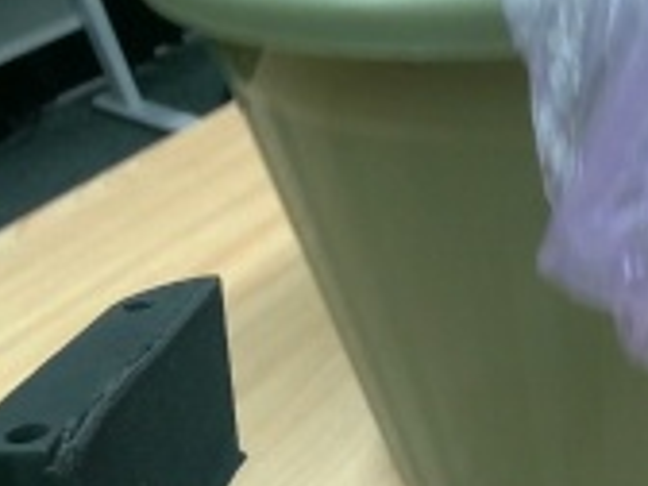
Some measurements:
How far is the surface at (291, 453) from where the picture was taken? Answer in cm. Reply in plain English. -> The camera sees the surface at (291, 453) at a depth of 33.2 centimetres.
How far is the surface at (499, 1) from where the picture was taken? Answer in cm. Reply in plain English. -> The camera sees the surface at (499, 1) at a depth of 13.4 centimetres.
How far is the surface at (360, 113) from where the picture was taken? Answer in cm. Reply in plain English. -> The camera sees the surface at (360, 113) at a depth of 16.8 centimetres.
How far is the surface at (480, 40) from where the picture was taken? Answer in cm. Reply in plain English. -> The camera sees the surface at (480, 40) at a depth of 13.7 centimetres.
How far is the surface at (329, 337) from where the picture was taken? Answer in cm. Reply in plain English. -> The camera sees the surface at (329, 337) at a depth of 38.5 centimetres.
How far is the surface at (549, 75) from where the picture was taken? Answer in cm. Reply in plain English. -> The camera sees the surface at (549, 75) at a depth of 12.9 centimetres.
